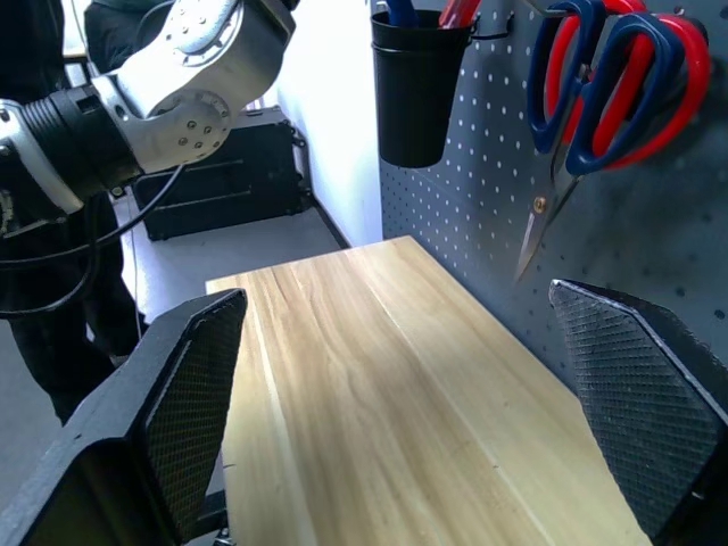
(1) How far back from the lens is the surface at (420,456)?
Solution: 13.1 in
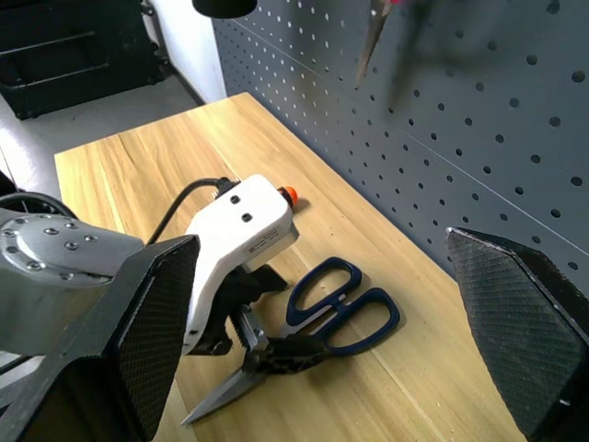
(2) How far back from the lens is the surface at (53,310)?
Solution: 5.8 in
